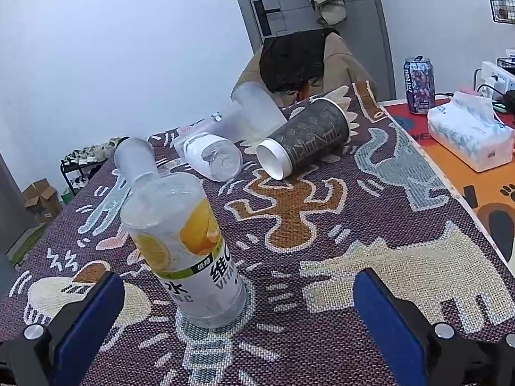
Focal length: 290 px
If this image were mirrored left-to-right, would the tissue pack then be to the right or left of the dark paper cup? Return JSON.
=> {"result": "left"}
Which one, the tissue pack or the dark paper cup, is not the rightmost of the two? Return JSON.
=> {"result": "the dark paper cup"}
